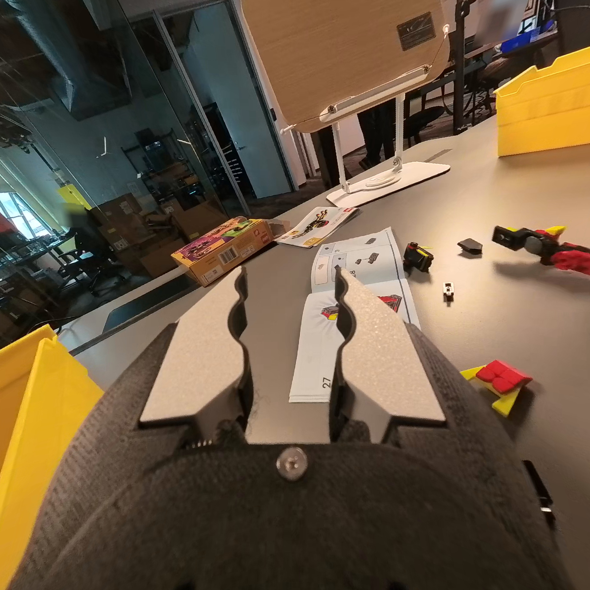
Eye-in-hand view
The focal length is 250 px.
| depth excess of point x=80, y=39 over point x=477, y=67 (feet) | 3.7 |
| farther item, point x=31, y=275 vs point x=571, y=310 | point x=31, y=275 |
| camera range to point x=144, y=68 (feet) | 10.7 |
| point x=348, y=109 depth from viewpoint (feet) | 1.4 |
